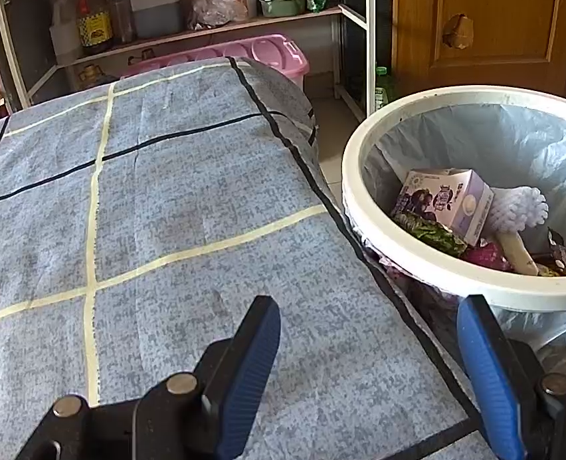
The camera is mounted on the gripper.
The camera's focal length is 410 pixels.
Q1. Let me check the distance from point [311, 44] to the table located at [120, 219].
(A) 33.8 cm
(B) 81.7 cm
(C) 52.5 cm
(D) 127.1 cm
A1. (D)

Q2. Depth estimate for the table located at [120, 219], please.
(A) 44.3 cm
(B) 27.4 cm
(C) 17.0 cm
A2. (B)

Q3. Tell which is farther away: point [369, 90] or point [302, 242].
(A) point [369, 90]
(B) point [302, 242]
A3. (A)

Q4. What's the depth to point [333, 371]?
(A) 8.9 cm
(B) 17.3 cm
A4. (B)

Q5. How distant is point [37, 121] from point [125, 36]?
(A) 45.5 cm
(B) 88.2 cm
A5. (B)

